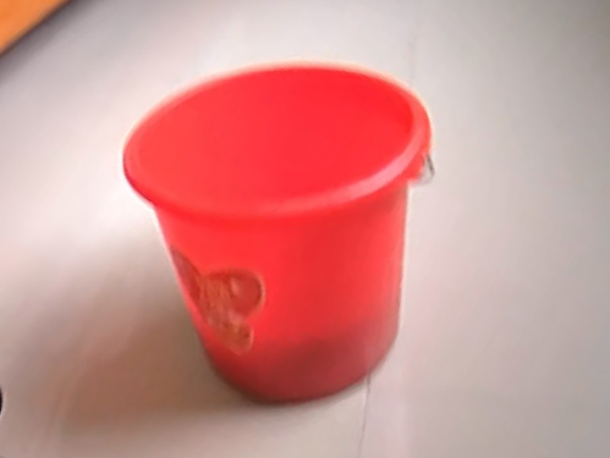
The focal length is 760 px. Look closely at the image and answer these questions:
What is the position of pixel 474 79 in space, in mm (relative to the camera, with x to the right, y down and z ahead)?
(433, -387, 1969)

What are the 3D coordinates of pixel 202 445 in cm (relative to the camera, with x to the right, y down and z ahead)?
(-11.8, 24.2, 88.5)

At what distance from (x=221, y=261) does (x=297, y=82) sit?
0.238m

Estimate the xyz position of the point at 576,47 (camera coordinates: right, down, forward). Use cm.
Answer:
(67.3, -45.8, 192.2)

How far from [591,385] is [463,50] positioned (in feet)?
4.318

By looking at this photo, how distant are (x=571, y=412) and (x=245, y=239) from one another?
41.6 centimetres

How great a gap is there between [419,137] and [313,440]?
36.2 cm

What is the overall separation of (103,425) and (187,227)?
1.165 feet

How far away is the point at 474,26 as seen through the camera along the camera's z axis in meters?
2.030

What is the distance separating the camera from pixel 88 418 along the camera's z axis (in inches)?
36.27

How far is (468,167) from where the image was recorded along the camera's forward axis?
6.093 ft

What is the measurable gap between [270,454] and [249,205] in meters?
0.346

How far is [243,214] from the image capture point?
650 mm

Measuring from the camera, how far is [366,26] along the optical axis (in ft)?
7.035

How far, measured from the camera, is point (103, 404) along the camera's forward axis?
3.079 ft

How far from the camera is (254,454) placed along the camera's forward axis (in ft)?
2.878

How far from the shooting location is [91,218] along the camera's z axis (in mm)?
1313

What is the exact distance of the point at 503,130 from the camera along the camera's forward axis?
1.883 m
